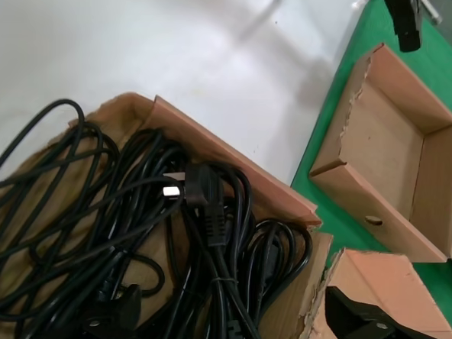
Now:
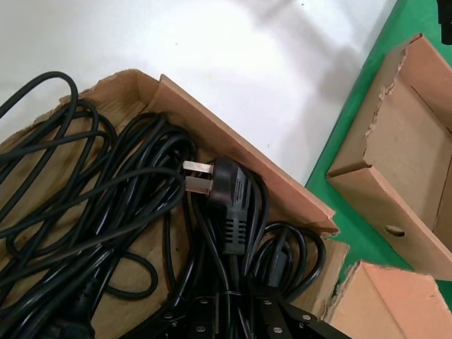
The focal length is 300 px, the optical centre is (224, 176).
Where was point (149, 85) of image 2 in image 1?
[144, 105]
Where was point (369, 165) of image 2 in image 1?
[345, 162]
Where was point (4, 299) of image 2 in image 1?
[32, 301]
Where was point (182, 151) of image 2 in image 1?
[177, 161]
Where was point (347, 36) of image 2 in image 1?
[318, 48]
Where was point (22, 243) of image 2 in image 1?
[43, 251]
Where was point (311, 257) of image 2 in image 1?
[300, 248]
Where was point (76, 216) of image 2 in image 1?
[89, 224]
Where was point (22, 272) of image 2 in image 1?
[47, 275]
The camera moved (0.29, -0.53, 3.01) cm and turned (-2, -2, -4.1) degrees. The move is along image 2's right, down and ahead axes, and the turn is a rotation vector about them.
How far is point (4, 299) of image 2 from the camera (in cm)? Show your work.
Same point in image 1: (32, 301)
Lens distortion: small
Corrected for the turn = (32, 301) rotated by (2, 2, 4.1) degrees = (41, 273)
Disparity in x = 41 - 4 = 37 px
Pixels from centre = 41 - 224 = -183 px
Depth = (focal length * move right - pixels from centre * move ahead) / disparity = (300 * 0.29 - (-183) * 3.01) / 37 = (87 - (-550.83)) / 37 = 637.83 / 37 = 17.2 cm
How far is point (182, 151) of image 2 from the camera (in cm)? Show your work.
Same point in image 1: (177, 161)
Lens distortion: small
Corrected for the turn = (177, 161) rotated by (2, 2, 4.1) degrees = (189, 148)
Disparity in x = 189 - 182 = 7 px, too small to triangulate
Depth: about 23.6 cm
